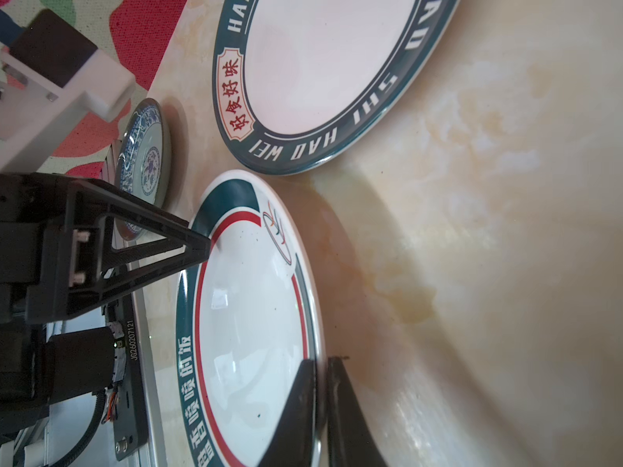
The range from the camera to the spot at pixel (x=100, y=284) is 15 cm.
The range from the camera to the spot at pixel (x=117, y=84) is 15 cm.
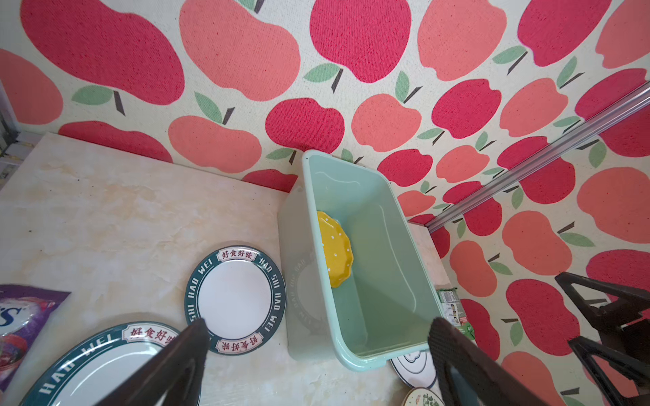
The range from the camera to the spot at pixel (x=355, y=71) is 44 cm.
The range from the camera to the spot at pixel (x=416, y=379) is 53 cm.
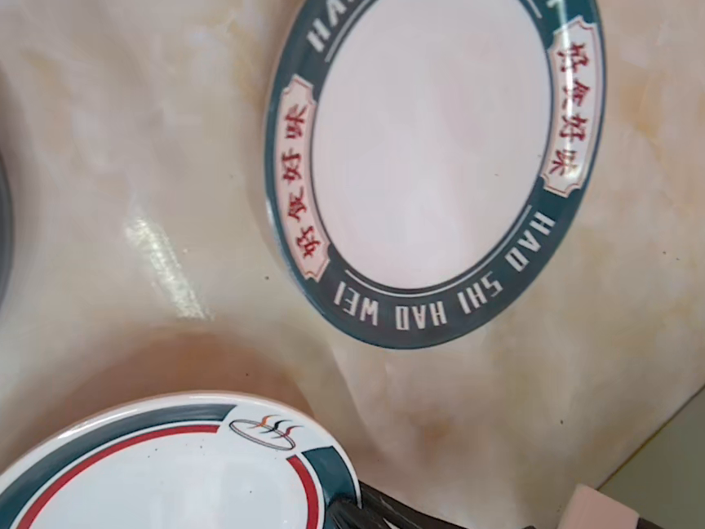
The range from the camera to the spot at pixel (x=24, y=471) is 19 cm.
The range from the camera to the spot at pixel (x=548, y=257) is 30 cm.
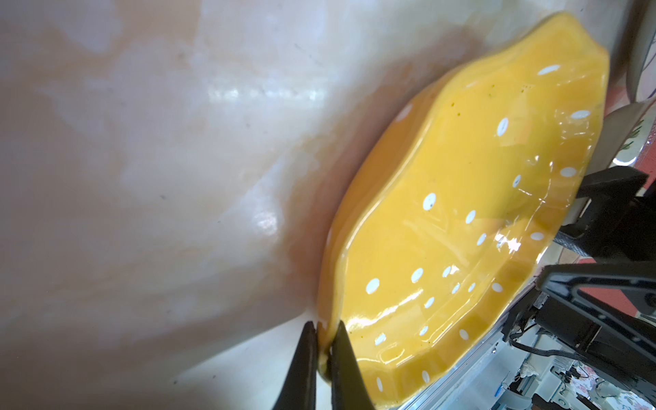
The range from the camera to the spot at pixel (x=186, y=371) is 8 cm.
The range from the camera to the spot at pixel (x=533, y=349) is 43 cm.
